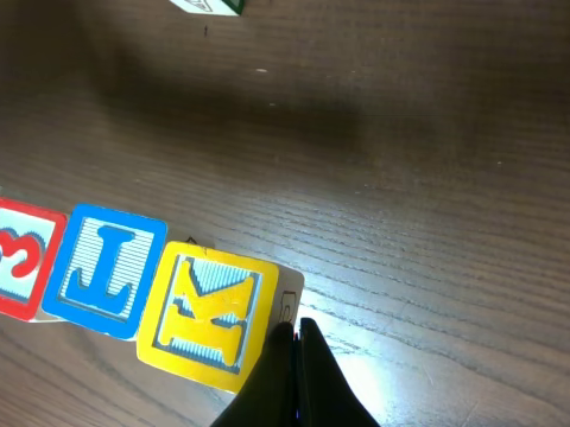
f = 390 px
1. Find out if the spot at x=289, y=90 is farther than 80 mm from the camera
yes
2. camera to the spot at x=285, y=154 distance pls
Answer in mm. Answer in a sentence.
As far as I can tell, the spot at x=285, y=154 is 188 mm from the camera.
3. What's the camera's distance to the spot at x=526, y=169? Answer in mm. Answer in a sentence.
The range from the camera to the spot at x=526, y=169 is 159 mm.
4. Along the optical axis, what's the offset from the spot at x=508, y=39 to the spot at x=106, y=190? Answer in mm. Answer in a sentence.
The range offset of the spot at x=106, y=190 beyond the spot at x=508, y=39 is 65 mm.
